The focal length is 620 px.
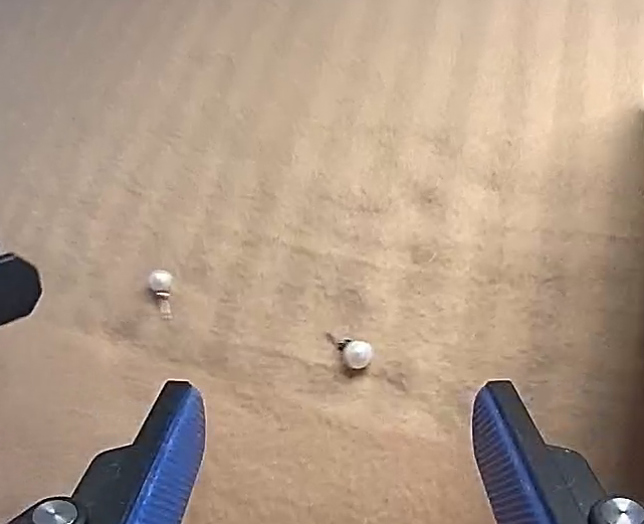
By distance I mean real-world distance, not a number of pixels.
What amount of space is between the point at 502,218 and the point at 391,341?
5.5 centimetres

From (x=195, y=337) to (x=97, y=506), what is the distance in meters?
0.139

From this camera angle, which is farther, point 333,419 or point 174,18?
point 174,18

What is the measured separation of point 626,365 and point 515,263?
49 mm

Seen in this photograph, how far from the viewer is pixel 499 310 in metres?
0.189

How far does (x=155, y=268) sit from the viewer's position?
0.237 metres

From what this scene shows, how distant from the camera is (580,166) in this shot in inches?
7.87

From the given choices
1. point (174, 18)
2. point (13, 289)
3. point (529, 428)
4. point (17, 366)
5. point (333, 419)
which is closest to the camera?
point (529, 428)

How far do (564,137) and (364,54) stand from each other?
0.092 meters

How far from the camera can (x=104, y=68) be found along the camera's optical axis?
11.86 inches

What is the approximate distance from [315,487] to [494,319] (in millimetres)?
76

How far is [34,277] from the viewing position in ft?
0.546

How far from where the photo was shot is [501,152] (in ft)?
0.694

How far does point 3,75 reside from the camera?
33.3 cm

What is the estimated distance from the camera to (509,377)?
0.179m

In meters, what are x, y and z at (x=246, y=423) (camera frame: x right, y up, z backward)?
(-0.025, -0.053, -0.199)

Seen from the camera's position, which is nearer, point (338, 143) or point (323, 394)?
point (323, 394)

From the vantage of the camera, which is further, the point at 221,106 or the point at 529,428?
the point at 221,106

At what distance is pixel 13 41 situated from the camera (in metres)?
0.346

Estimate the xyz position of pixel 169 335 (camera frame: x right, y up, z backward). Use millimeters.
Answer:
(-56, -27, -222)

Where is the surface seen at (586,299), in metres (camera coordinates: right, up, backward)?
(0.082, -0.012, -0.181)

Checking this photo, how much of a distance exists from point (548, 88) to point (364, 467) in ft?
0.497

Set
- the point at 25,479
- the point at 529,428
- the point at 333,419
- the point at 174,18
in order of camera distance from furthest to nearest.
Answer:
the point at 174,18 > the point at 25,479 > the point at 333,419 > the point at 529,428
